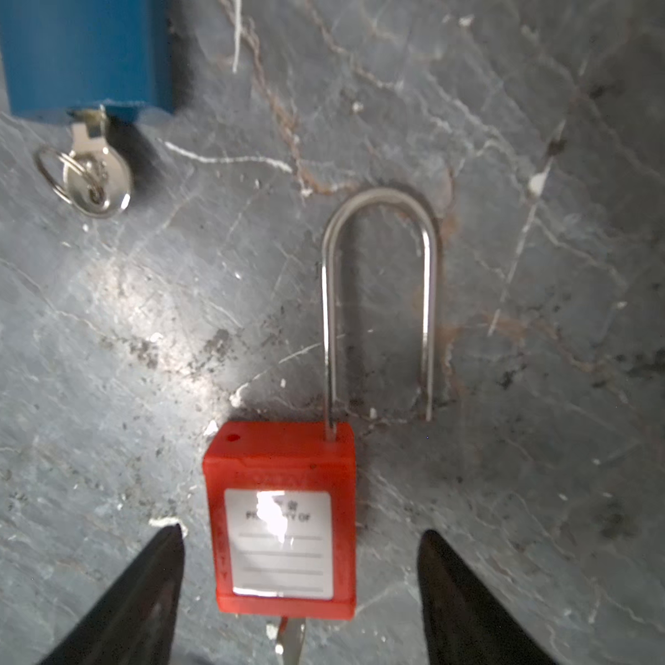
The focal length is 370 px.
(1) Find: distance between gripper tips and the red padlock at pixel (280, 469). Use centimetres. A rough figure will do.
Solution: roughly 2 centimetres
